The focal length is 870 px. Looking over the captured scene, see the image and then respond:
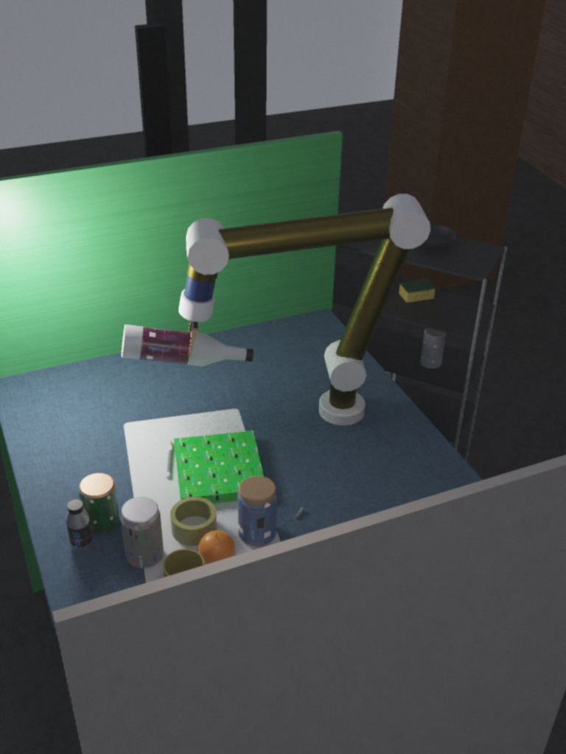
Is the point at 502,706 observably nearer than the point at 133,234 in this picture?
Yes

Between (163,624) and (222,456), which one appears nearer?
(163,624)

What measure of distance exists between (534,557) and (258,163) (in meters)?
1.224

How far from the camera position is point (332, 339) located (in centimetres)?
244.8

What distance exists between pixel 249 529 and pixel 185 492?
7.75 inches

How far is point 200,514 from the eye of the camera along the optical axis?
73.46 inches

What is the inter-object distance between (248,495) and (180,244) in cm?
81.4

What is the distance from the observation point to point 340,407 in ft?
6.979

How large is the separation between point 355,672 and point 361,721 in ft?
0.530

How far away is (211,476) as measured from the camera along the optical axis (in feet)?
6.355

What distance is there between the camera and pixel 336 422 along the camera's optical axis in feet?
6.976

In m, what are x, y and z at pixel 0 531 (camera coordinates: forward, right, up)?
(2.949, -0.961, -0.527)

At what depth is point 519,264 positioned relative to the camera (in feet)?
14.980

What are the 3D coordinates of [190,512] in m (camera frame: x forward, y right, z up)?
(1.864, -0.199, -0.292)

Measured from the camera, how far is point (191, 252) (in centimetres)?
180.8

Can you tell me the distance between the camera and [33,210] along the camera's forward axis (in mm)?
2057

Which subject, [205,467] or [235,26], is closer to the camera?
[205,467]

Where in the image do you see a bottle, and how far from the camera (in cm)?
[177,347], 197.3 cm
